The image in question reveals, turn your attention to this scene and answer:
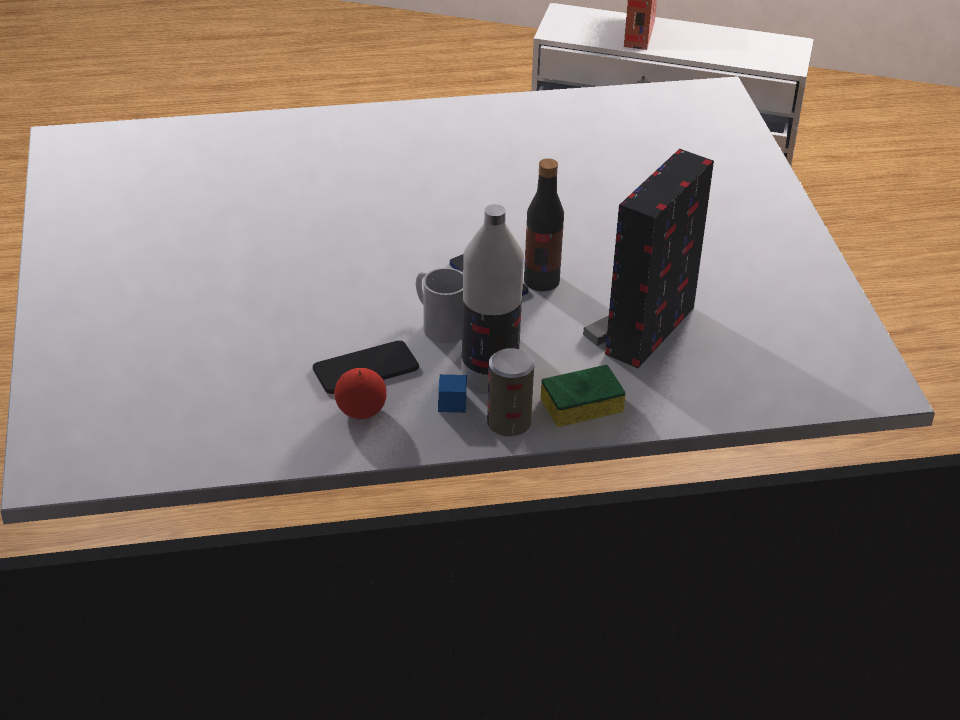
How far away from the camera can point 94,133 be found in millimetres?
2975

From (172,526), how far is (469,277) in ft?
4.558

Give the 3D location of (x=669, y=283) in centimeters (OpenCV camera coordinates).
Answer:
(29.3, -11.8, 245.9)

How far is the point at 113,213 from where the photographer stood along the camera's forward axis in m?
2.777

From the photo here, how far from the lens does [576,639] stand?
6.802 feet

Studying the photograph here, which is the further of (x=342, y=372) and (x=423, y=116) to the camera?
(x=423, y=116)

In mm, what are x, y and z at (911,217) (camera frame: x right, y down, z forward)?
(1193, -394, 4397)

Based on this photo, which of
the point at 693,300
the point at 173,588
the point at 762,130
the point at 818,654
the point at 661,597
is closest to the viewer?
the point at 173,588

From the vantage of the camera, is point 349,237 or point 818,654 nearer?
point 818,654

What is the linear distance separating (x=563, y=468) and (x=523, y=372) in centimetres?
134.3

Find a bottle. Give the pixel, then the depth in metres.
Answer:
(544,231), 2.554 metres

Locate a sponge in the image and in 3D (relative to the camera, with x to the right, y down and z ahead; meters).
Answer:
[582, 395], at (0.153, 0.053, 2.372)

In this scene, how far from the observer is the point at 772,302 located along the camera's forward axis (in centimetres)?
262.1

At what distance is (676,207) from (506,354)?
0.337 metres

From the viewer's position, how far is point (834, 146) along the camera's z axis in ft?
15.320

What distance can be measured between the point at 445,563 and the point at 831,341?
903 mm

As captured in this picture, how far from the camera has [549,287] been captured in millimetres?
2629

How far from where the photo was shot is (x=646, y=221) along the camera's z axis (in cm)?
231.3

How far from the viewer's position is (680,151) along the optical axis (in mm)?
2438
